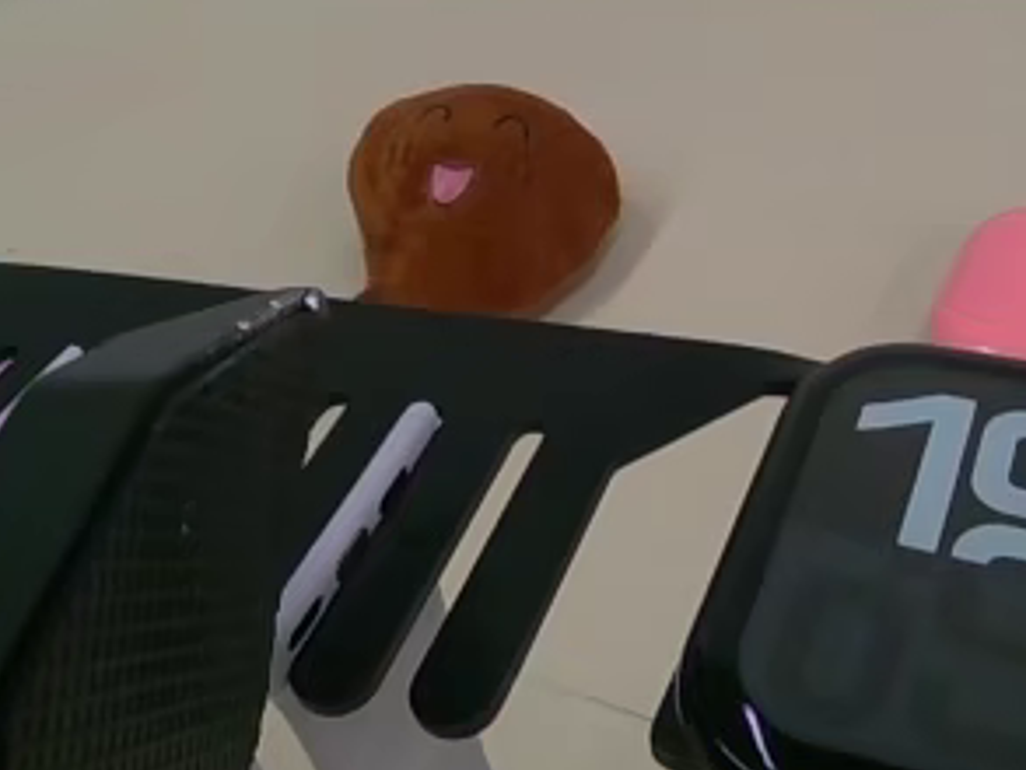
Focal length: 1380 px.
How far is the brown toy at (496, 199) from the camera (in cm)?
41.9
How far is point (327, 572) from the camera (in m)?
0.125
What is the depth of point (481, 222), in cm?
40.5
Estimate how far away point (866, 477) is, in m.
0.097
